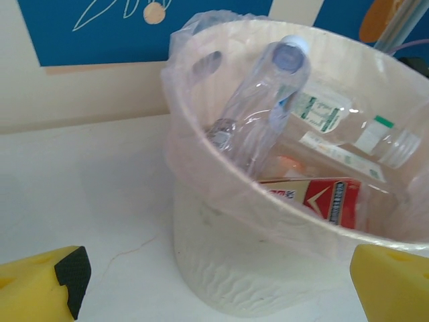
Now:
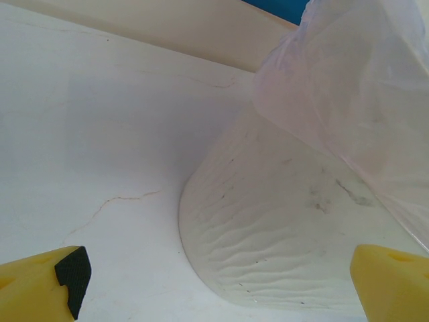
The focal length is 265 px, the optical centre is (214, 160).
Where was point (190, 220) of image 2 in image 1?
[178, 255]
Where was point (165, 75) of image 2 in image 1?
[141, 140]
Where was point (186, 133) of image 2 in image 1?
[168, 181]
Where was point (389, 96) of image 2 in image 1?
[188, 146]
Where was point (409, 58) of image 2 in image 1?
[184, 122]
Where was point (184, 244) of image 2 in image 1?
[182, 277]
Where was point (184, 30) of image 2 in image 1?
[146, 99]
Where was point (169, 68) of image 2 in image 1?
[143, 133]
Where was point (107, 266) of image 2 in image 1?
[122, 312]
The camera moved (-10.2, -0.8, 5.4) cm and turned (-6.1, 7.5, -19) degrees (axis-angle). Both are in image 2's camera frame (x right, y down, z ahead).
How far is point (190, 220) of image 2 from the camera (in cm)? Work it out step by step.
Same point in image 1: (178, 255)
Lens distortion: small
Corrected for the turn = (178, 255) rotated by (6.1, -7.5, 19) degrees = (119, 205)
Disparity in x = 119 - 190 = -71 px
Pixels from centre = 119 - 214 = -95 px
Depth = (focal length · move right - pixels from centre · move ahead) / disparity = (265 · (-10.2) - (-95) · 5.4) / (-71) = (-2703 - (-513)) / (-71) = -2190 / (-71) = 30.8 cm
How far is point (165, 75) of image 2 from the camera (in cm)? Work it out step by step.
Same point in image 1: (141, 140)
Lens distortion: small
Corrected for the turn = (141, 140) rotated by (6.1, -7.5, 19) degrees = (117, 80)
Disparity in x = 117 - 165 = -48 px
Pixels from centre = 117 - 214 = -97 px
Depth = (focal length · move right - pixels from centre · move ahead) / disparity = (265 · (-10.2) - (-97) · 5.4) / (-48) = (-2703 - (-523.8)) / (-48) = -2179.2 / (-48) = 45.4 cm
